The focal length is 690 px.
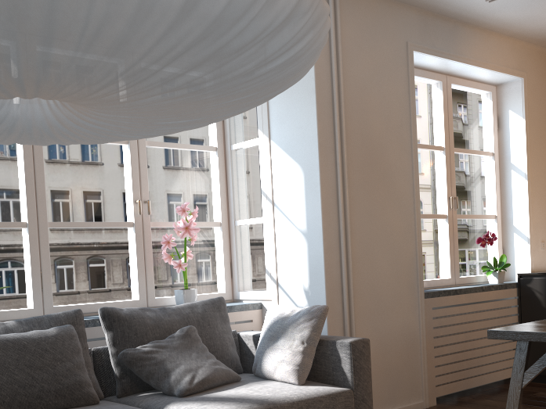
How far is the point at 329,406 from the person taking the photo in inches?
132

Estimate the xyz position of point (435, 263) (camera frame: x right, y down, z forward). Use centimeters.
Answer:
(1171, 420, 4952)

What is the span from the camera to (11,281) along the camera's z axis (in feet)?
166

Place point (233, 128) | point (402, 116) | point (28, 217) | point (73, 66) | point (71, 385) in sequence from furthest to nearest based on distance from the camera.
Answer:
point (233, 128) > point (402, 116) > point (28, 217) > point (71, 385) > point (73, 66)

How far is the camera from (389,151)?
15.4ft

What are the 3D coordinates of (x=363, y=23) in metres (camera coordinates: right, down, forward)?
(0.59, -1.16, 4.65)

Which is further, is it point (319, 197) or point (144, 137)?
point (319, 197)

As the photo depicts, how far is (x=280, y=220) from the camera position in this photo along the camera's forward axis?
4541 millimetres

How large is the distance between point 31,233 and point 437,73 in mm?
3264

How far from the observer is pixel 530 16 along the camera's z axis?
5.30m

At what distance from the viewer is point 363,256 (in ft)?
14.6

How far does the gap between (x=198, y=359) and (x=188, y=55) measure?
8.00 feet

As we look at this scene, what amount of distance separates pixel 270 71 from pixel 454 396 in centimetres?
408

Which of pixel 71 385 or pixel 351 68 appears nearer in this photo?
pixel 71 385

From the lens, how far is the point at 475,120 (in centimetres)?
5260

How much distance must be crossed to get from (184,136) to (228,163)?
50.1m

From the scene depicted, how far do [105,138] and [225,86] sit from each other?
54cm

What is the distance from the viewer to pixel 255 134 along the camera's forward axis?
52.8 m

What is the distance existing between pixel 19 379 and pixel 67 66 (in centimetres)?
213

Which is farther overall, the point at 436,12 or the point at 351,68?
the point at 436,12

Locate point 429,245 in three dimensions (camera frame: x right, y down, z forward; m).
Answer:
(11.24, 2.97, 49.59)

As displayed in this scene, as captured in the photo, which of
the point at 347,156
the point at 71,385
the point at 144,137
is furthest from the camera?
the point at 347,156

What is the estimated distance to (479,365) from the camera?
17.1 ft
